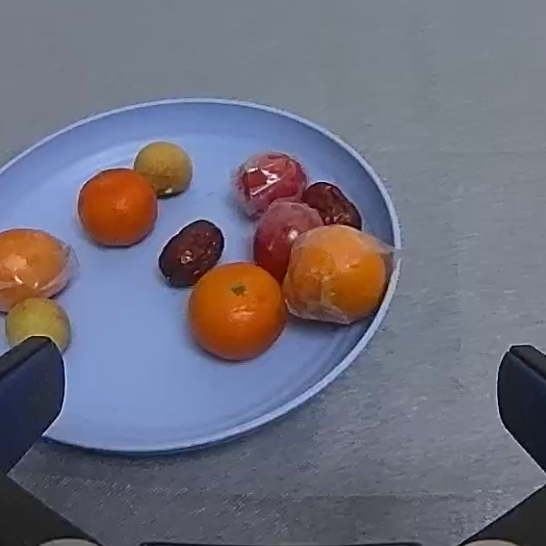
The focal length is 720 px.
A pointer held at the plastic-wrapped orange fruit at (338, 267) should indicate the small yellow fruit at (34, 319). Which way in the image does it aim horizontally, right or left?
Left
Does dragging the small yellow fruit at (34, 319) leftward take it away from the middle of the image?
Yes
